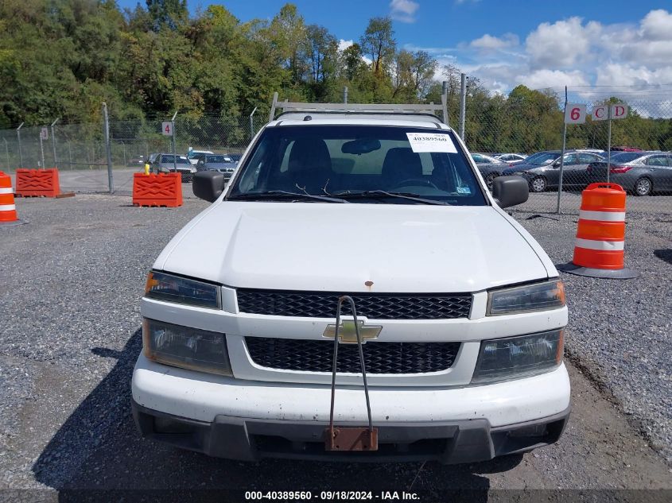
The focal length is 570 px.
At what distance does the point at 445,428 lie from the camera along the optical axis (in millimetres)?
2297

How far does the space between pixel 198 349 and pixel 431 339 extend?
39.9 inches

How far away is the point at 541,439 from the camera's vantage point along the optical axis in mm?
2525

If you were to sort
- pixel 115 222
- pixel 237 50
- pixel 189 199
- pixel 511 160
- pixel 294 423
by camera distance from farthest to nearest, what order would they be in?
1. pixel 237 50
2. pixel 511 160
3. pixel 189 199
4. pixel 115 222
5. pixel 294 423

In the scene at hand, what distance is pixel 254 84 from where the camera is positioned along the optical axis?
55.8 m

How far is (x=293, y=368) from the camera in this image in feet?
8.02

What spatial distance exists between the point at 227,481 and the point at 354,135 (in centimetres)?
247

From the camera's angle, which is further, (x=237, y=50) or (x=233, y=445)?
(x=237, y=50)

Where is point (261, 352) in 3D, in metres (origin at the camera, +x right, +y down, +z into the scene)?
(-0.32, 0.44, 2.44)

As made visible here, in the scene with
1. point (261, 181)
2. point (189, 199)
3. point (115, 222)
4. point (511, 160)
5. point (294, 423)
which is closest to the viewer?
point (294, 423)

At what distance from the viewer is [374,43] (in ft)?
242

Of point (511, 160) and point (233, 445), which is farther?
point (511, 160)

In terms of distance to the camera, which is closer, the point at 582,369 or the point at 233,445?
the point at 233,445

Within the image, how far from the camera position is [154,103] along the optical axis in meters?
56.7

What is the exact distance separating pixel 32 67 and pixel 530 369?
5397 cm

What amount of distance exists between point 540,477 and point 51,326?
4.24 metres

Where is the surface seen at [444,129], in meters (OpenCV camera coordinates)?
(0.82, -0.93, 4.27)

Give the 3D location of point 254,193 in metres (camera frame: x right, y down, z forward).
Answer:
(-0.53, -0.38, 3.65)

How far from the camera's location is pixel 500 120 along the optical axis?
1603cm

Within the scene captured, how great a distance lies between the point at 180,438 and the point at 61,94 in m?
51.6

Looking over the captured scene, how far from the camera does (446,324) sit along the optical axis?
2.38 meters

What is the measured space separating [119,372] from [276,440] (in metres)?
2.19

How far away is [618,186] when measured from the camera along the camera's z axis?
7406 mm
